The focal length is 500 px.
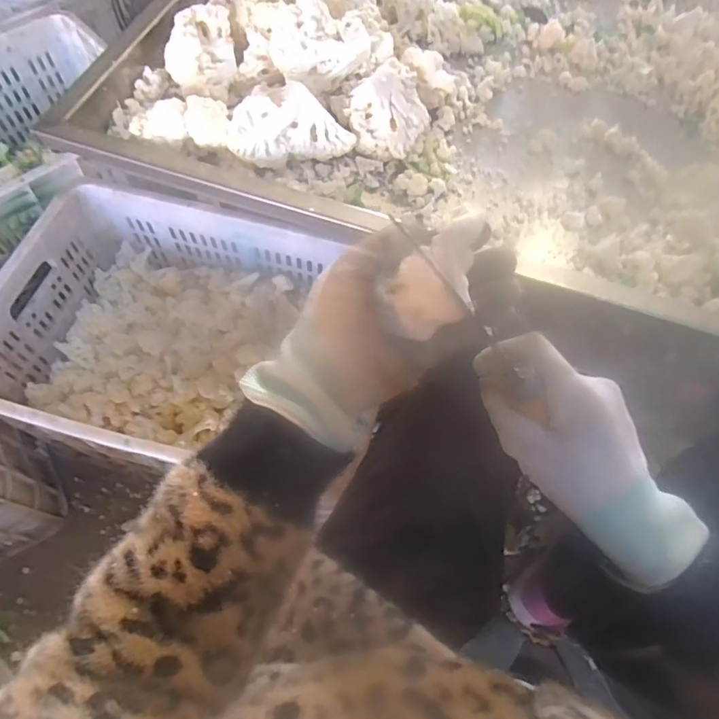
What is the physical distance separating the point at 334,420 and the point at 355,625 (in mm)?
167

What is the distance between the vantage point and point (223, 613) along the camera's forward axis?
0.252 metres

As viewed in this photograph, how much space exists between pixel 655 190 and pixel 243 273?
577 mm

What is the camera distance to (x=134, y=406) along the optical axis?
0.697 metres

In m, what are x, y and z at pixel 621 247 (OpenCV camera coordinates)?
(0.283, -0.121, 0.537)

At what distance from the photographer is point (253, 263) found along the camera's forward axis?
76.5 cm

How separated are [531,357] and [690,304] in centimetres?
32.3

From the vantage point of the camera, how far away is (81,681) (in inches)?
9.01

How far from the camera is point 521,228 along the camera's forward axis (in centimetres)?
55.4

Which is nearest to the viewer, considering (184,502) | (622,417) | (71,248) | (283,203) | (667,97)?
(184,502)

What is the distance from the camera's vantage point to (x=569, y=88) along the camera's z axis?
65.5cm

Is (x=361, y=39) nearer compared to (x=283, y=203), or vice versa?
(x=283, y=203)

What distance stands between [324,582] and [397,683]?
0.475 feet

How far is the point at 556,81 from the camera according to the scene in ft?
2.163

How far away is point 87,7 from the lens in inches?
34.68

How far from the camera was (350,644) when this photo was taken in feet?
1.084

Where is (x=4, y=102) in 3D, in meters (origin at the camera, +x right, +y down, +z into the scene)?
(-0.626, -0.452, 0.876)

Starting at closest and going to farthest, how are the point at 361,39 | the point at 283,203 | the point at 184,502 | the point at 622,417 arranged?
the point at 184,502, the point at 622,417, the point at 283,203, the point at 361,39

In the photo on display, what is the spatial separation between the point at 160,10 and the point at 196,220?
0.251m

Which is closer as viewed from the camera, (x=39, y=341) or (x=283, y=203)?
(x=283, y=203)

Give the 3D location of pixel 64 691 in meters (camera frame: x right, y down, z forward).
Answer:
(-0.134, 0.151, 0.225)

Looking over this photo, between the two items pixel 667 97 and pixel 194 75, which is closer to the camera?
pixel 194 75

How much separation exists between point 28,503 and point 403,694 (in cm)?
64.6
